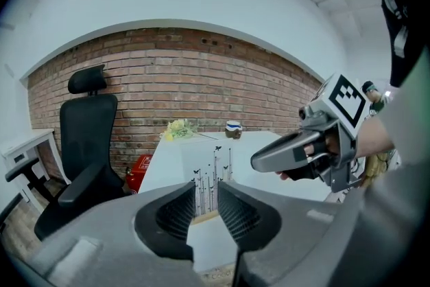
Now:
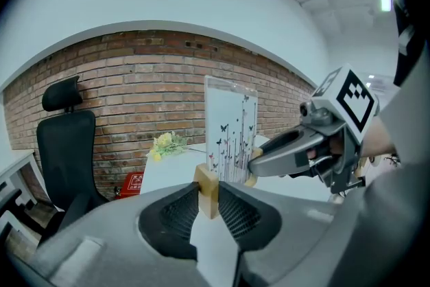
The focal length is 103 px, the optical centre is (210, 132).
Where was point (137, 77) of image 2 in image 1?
[157, 69]
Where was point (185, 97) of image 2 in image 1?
[199, 89]
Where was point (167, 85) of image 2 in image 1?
[184, 77]
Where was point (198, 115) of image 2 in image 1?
[210, 106]
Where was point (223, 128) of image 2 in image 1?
moved
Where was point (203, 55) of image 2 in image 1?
[218, 51]
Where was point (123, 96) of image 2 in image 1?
[144, 85]
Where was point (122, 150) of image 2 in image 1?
[138, 132]
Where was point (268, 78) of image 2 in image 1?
[281, 76]
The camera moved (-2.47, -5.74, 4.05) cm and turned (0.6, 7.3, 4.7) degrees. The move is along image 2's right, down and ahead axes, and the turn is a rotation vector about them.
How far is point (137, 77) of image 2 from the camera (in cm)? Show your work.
Same point in image 1: (157, 69)
Lens distortion: too large to triangulate
Estimated depth ≈ 48.9 cm
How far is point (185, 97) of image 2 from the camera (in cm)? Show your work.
Same point in image 1: (199, 89)
Lens distortion: small
Without the rotation = (199, 89) rotated by (-0.6, -7.3, -4.7) degrees = (182, 91)
Shift in y = 91 − 97 = -6 px, too small to triangulate
Estimated depth ≈ 63.0 cm
